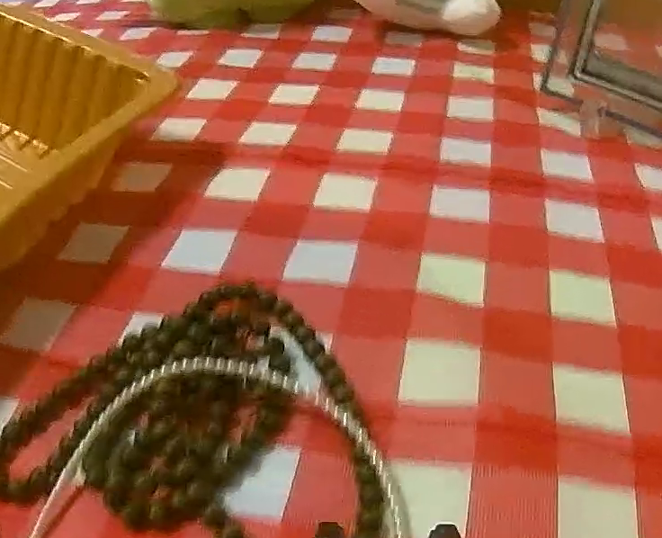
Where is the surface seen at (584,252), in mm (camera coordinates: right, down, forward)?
(113, -10, 289)

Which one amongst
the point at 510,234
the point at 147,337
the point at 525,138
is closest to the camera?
the point at 147,337

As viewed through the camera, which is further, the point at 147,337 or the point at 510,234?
the point at 510,234

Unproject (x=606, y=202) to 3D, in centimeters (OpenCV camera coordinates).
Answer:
(13.8, -3.7, 32.0)

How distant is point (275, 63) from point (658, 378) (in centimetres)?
34.0

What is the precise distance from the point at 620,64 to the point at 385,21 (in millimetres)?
222

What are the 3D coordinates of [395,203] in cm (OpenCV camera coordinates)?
(3.0, -3.1, 32.0)

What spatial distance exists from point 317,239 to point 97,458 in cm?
13.9

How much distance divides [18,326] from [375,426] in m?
0.158

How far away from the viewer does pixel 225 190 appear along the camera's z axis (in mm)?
334

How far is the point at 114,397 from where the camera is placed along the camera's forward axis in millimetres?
227

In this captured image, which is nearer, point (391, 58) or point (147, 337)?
point (147, 337)

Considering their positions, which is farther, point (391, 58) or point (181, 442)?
point (391, 58)

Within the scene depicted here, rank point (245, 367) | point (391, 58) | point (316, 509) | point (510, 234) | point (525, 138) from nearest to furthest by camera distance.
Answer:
point (316, 509)
point (245, 367)
point (510, 234)
point (525, 138)
point (391, 58)

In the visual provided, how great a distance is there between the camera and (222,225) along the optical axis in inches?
12.24

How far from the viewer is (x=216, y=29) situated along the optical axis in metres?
0.525

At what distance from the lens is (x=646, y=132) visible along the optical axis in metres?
0.370

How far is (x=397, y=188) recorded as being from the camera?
330 millimetres

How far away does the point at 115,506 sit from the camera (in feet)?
0.632

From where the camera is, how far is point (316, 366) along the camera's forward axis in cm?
23.7

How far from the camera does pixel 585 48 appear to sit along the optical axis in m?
0.367

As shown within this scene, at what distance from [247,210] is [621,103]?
0.226m

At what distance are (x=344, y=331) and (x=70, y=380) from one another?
0.104 meters
